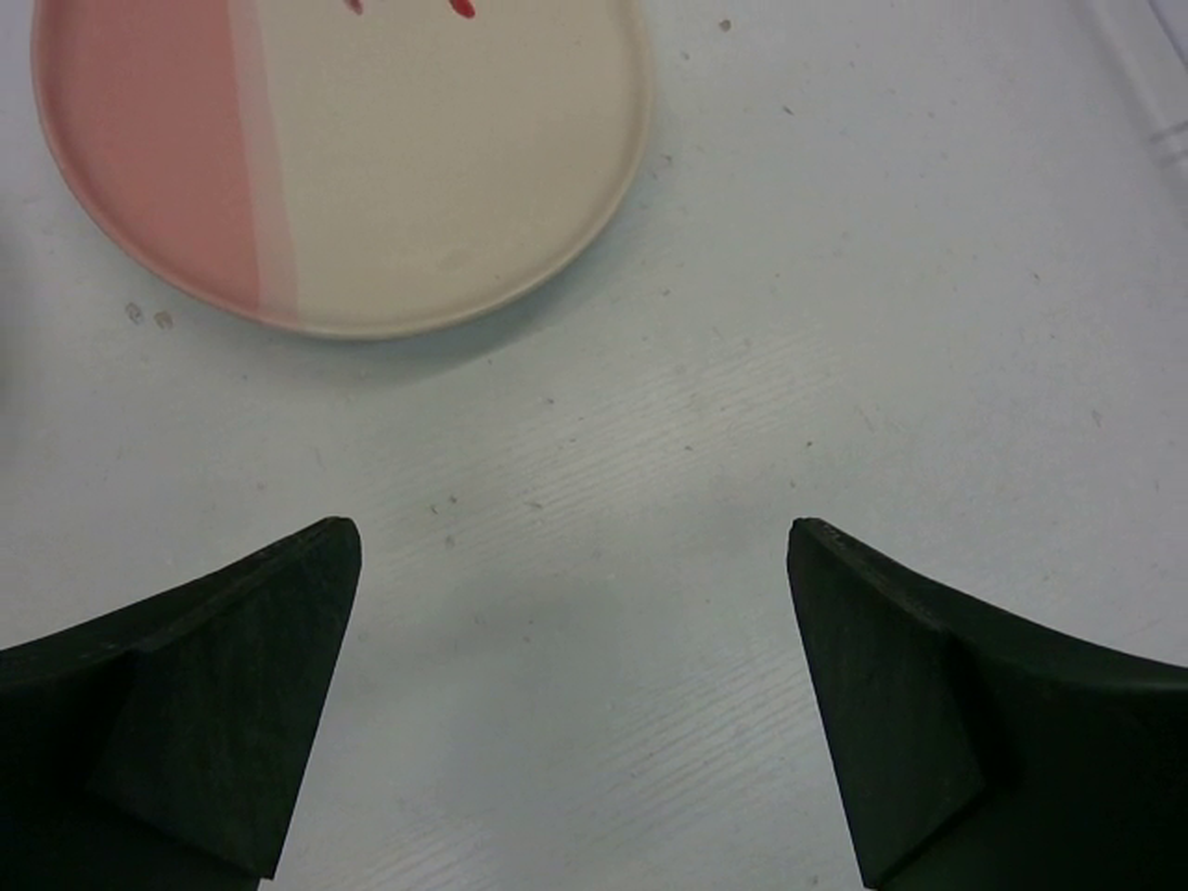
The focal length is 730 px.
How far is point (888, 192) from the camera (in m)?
0.306
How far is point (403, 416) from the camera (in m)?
0.270
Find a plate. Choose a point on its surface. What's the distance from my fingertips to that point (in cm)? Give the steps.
Where the fingertips would meet: at (570, 535), depth ≈ 14.9 cm
Plate: at (336, 167), depth ≈ 27.9 cm
Ahead = object depth − fingertip depth = 27.9 − 14.9 = 13.0 cm
Right of the fingertips ≈ -9.6 cm
Down from the fingertips ≈ -12.8 cm
Straight-line distance = √(ahead² + right² + down²) = √(13.0² + (-9.6)² + (-12.8)²) = 20.6 cm
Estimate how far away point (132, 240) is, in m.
0.227
